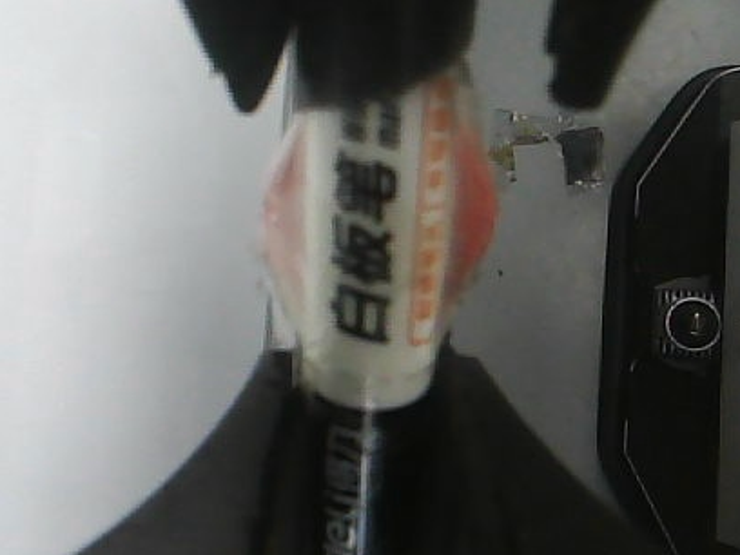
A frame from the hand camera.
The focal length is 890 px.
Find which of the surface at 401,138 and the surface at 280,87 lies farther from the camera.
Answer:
surface at 280,87
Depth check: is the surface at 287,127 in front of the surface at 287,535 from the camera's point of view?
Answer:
no
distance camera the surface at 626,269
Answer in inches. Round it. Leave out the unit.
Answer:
37
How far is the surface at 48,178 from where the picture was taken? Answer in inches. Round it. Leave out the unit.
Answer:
12
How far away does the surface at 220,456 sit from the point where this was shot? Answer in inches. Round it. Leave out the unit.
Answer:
4
